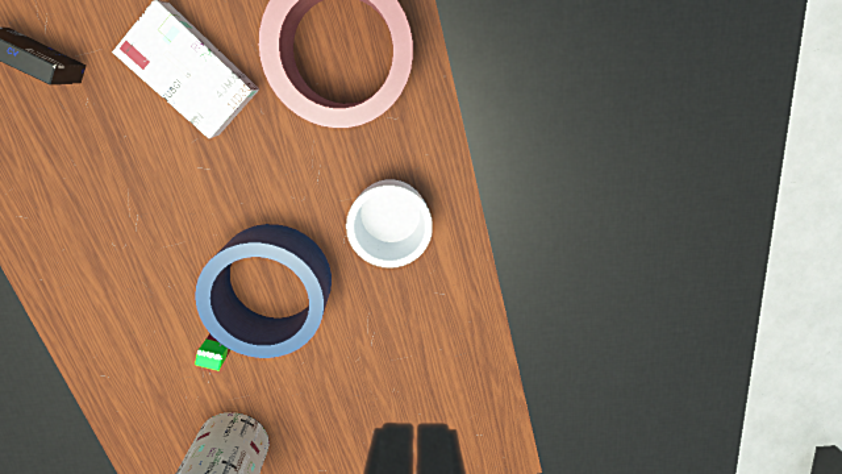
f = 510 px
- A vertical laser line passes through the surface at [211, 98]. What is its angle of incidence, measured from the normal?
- 0 deg.
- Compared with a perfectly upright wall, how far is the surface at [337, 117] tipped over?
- 90 deg.
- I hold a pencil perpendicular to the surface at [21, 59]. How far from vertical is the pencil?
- 1 deg.
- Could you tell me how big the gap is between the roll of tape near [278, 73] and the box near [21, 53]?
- 14.2 cm.
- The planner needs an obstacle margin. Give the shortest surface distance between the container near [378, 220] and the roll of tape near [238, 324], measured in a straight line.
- 3.5 cm.
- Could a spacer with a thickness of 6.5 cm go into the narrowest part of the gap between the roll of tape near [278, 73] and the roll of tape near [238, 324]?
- Yes.
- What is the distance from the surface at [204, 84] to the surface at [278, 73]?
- 6.4 cm.
